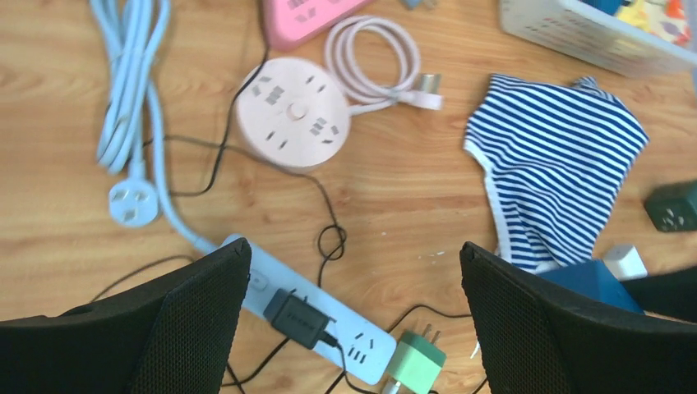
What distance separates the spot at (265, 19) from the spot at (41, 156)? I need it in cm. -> 21.3cm
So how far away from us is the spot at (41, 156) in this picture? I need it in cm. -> 26.1cm
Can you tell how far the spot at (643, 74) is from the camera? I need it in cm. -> 52.8cm
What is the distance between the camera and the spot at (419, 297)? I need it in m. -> 0.363m
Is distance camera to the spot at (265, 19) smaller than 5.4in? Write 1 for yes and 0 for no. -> 0
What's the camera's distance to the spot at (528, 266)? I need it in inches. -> 16.1in
